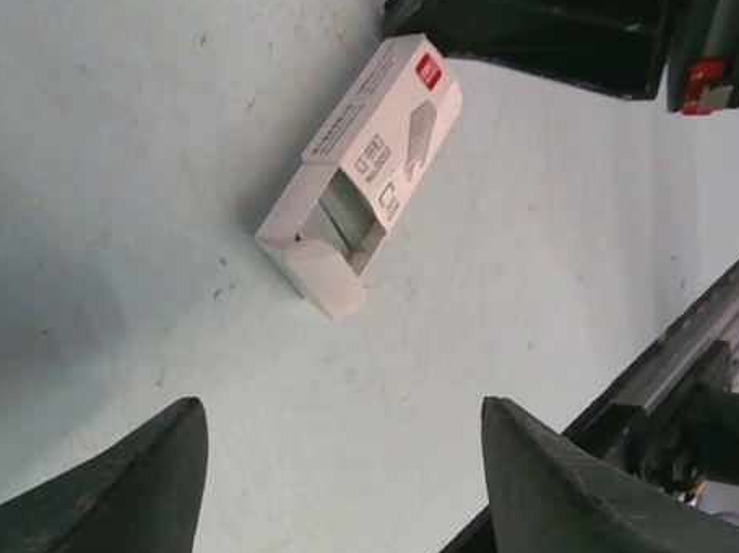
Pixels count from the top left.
Tell me the gap between the fingertips and the small white printed cardboard box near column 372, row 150. Report lengths in cm. Tell me briefly.
Answer:
I'd put it at 8.0 cm.
